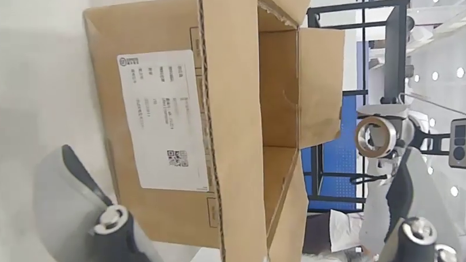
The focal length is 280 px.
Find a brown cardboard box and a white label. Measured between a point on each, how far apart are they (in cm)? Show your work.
Brown cardboard box: at (183, 60), depth ≈ 22.3 cm
White label: at (160, 84), depth ≈ 23.0 cm
Difference across the image ≈ 2.8 cm
Depth difference = 23.0 − 22.3 = 0.7 cm
Total distance = √(difference across the image² + depth difference²) = √(2.8² + 0.7²) = 2.9 cm
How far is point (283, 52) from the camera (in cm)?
43.5
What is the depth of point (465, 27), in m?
5.377
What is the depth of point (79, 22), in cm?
23.4
